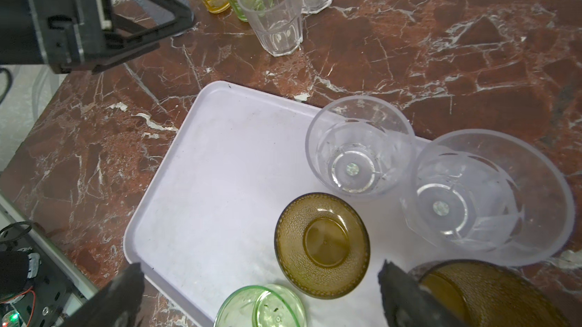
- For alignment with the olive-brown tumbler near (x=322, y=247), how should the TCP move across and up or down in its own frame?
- You'd move 7.1 cm to the right and 12.4 cm down.
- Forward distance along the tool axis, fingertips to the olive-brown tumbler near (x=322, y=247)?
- 11.7 cm or so.
